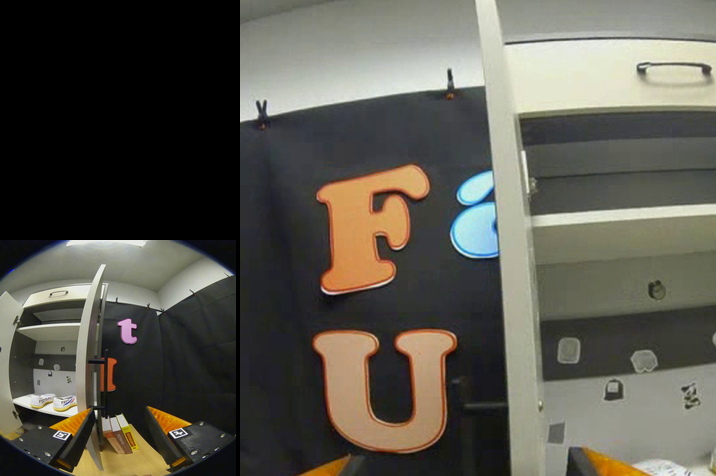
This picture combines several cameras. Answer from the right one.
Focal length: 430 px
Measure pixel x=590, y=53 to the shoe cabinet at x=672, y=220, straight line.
11.8 inches.
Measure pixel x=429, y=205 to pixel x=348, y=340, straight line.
15.3 inches.
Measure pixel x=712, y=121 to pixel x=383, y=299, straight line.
29.7 inches.
